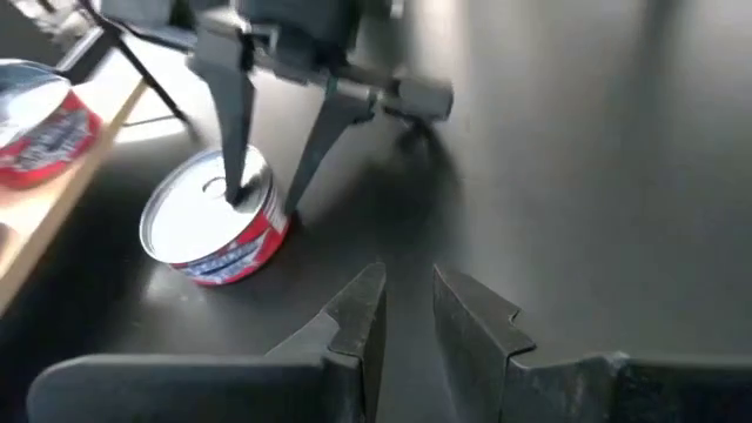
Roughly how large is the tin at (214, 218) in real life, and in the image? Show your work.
True size ~ 8.0 cm
Edges: (147, 252), (276, 188)
Size in the image = sqrt((276 - 147)**2 + (252 - 188)**2) = 144 px
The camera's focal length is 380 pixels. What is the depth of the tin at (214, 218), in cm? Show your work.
Depth = focal length * true size / size in the image = 380 * 8.0 / 144 = 21.1 cm
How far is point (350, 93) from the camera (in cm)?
20.4
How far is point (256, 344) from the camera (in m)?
0.19
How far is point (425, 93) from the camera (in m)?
0.21
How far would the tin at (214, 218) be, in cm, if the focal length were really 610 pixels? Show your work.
Depth = focal length * true size / size in the image = 610 * 8.0 / 144 = 33.9 cm
